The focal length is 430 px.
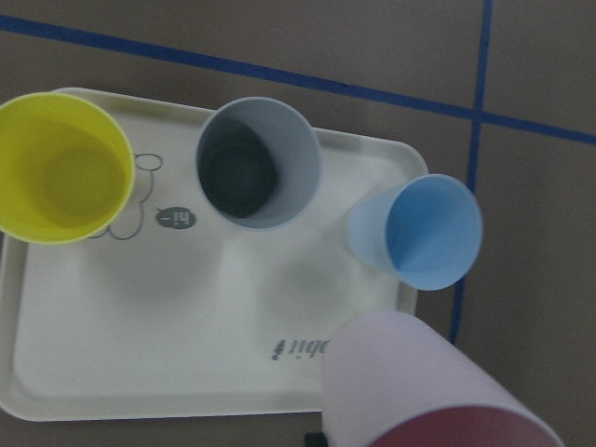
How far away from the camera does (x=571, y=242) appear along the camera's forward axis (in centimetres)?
44.0

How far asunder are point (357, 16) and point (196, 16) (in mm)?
132

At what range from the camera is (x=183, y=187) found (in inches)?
12.46

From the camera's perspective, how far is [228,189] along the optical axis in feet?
1.064

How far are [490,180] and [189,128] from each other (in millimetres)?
276

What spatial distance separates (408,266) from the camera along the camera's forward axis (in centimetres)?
33.6

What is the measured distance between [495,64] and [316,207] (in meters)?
0.226

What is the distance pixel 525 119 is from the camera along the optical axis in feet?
1.373

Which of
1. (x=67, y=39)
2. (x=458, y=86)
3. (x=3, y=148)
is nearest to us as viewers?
(x=3, y=148)

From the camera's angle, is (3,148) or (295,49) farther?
(295,49)

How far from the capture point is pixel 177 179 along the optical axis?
315 mm

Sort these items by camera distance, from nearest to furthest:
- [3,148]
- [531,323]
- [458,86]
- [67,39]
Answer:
[3,148], [67,39], [458,86], [531,323]

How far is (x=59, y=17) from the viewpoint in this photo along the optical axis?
0.960 ft

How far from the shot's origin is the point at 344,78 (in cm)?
35.8

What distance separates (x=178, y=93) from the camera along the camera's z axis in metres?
0.318

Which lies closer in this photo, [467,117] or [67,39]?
[67,39]

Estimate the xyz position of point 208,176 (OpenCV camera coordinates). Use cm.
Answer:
(-6.7, -3.7, 31.9)

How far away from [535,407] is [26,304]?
45.8 cm

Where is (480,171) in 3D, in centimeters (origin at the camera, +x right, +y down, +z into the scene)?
(16.9, -5.0, 40.3)

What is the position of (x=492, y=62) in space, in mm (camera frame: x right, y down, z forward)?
(181, -153, 404)

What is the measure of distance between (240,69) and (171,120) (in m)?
0.067

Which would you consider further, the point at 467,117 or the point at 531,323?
the point at 531,323

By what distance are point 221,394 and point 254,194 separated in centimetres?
15.4
